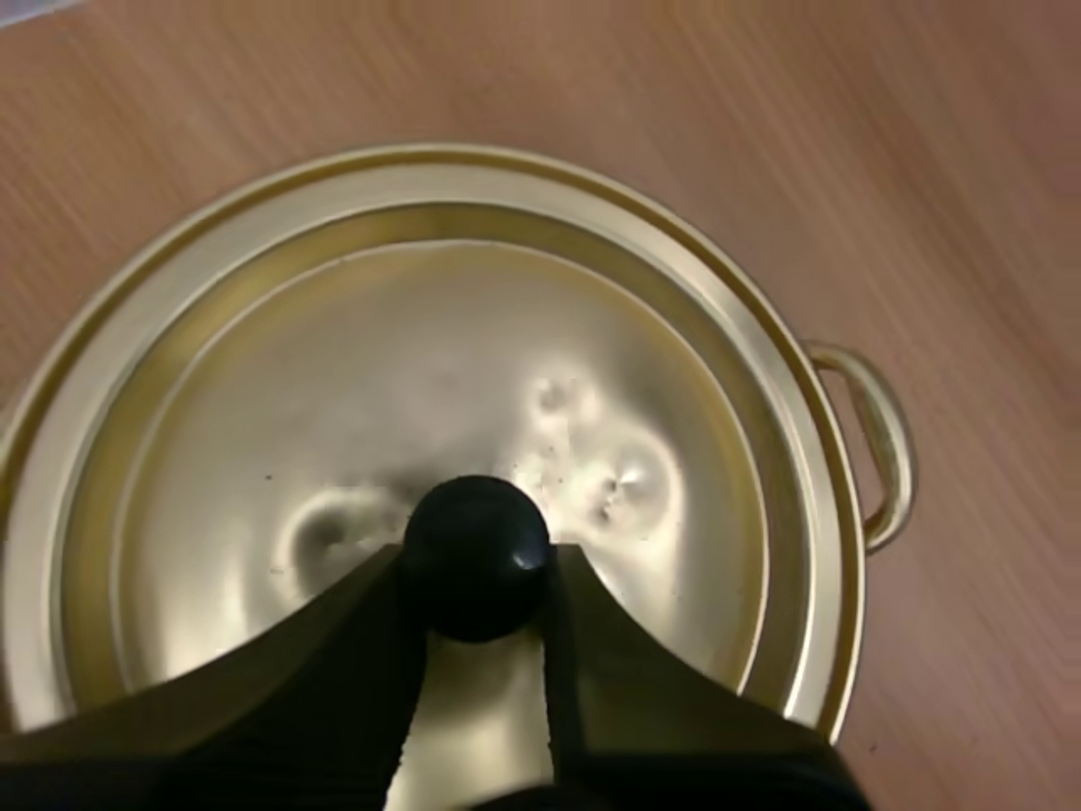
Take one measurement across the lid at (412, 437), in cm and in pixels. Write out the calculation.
Actual size ≈ 16.0 cm
Edges: (11, 434), (838, 442)
Size in the image = √((838 - 11)² + (442 - 434)²) = 827 px
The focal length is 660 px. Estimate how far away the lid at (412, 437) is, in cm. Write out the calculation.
Depth = focal length · actual size / size in the image = 660 · 16.0 / 827 = 12.8 cm
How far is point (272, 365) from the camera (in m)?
0.133
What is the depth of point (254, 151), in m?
0.205
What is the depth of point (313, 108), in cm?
21.2
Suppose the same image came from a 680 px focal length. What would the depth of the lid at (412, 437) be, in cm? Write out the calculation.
Depth = focal length · actual size / size in the image = 680 · 16.0 / 827 = 13.2 cm
